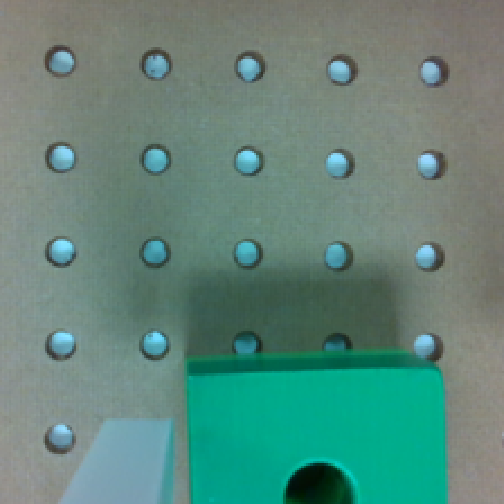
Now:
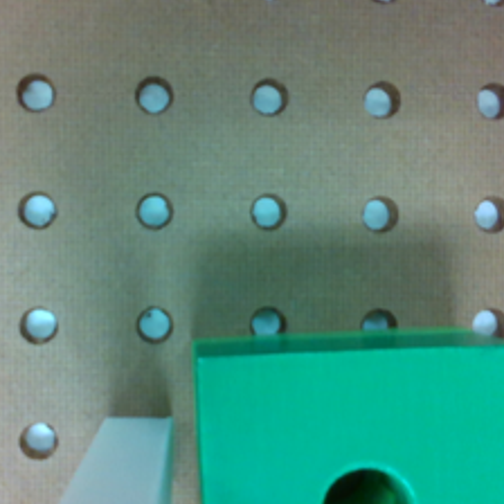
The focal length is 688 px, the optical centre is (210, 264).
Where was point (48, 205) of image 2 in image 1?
[69, 247]
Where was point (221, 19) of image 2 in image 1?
[210, 98]
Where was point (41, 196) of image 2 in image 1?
[64, 240]
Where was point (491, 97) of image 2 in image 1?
[430, 161]
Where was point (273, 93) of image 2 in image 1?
[252, 157]
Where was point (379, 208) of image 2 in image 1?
[338, 250]
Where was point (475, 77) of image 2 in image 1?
[416, 145]
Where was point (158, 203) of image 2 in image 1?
[158, 246]
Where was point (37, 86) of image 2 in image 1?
[61, 152]
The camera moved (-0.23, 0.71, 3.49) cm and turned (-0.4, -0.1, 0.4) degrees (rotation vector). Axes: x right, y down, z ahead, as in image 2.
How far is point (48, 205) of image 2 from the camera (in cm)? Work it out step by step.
Same point in image 1: (69, 247)
Lens distortion: small
Corrected for the turn = (69, 247) rotated by (0.4, 0.1, -0.4) degrees = (70, 243)
Shift in y = 243 - 205 = 38 px
Pixels from centre = 243 - 264 = -21 px
Depth = (focal length * move down - pixels from centre * move ahead) / shift = (688 * 0.71 - (-21) * 3.49) / 38 = (488.48 - (-73.29)) / 38 = 561.77 / 38 = 14.8 cm
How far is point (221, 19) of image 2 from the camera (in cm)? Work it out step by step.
Same point in image 1: (210, 98)
Lens distortion: small
Corrected for the turn = (210, 98) rotated by (0.4, 0.1, -0.4) degrees = (210, 93)
Shift in y = 93 - 19 = 74 px
Pixels from centre = 93 - 264 = -171 px
Depth = (focal length * move down - pixels from centre * move ahead) / shift = (688 * 0.71 - (-171) * 3.49) / 74 = (488.48 - (-596.79)) / 74 = 1085.27 / 74 = 14.7 cm
